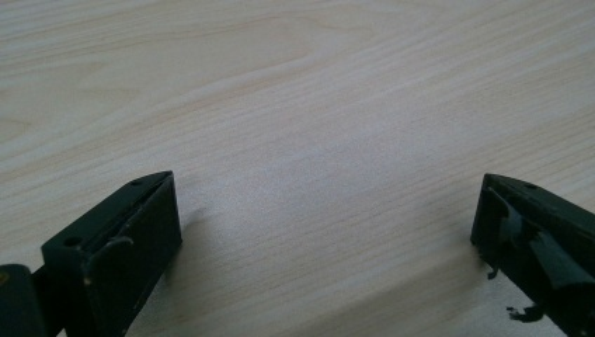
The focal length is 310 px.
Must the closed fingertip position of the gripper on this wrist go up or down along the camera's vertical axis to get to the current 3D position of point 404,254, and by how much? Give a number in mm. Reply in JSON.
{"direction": "down", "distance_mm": 25}

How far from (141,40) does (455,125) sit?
0.161 m

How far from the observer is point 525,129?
0.133 metres

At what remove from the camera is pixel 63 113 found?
14.1cm

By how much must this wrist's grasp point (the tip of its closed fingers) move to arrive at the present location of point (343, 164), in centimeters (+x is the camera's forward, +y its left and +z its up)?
(1.5, -0.9, 0.9)

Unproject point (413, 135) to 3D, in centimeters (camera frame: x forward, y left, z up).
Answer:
(13.3, -5.1, 1.5)

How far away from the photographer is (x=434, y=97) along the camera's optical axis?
14.1 centimetres

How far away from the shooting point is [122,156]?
0.132m

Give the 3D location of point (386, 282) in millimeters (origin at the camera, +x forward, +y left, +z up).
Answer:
(110, -32, -41)

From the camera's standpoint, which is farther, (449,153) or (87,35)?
(87,35)

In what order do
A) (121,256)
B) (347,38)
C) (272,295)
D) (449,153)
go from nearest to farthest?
(121,256)
(272,295)
(449,153)
(347,38)

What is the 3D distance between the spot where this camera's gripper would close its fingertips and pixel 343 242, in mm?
22

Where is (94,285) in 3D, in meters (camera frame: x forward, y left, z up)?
(0.061, 0.041, -0.024)

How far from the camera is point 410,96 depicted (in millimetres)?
142

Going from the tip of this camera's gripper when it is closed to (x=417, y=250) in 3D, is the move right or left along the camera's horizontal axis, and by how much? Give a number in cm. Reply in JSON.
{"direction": "right", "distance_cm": 3.5}

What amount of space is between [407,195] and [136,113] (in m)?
0.126

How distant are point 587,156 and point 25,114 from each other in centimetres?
25.0

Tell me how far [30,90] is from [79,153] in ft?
0.157

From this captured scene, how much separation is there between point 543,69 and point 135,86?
198 mm

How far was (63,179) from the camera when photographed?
128mm

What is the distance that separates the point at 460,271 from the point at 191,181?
110 mm

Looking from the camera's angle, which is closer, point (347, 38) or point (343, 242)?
point (343, 242)

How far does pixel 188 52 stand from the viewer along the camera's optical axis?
6.11 inches

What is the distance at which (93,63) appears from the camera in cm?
15.4

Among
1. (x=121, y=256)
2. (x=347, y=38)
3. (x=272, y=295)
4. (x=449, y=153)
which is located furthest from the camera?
(x=347, y=38)

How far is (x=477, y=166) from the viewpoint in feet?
0.416

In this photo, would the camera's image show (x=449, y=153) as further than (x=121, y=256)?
Yes
